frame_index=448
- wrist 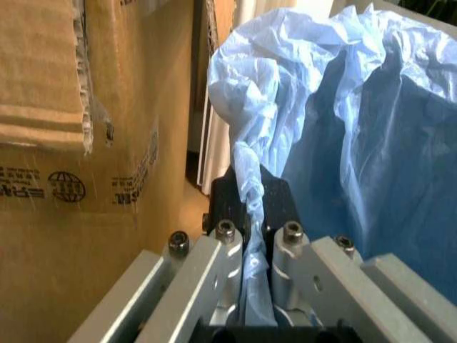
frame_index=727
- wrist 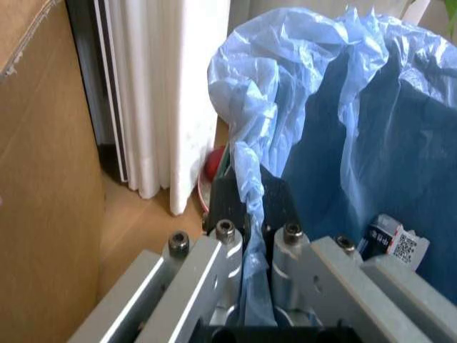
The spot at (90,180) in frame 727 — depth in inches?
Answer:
Its depth is about 15.9 inches.
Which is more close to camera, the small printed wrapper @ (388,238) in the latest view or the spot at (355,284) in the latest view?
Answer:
Pretty sure it's the spot at (355,284) in the latest view.
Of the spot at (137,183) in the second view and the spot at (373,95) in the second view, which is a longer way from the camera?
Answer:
It's the spot at (137,183) in the second view.
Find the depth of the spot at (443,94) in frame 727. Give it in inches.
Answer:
The camera is 6.2 inches from the spot at (443,94) in frame 727.
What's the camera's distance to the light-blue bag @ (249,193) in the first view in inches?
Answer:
The depth is 4.0 inches.
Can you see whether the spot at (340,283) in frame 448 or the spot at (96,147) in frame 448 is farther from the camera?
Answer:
The spot at (96,147) in frame 448 is the farther one.
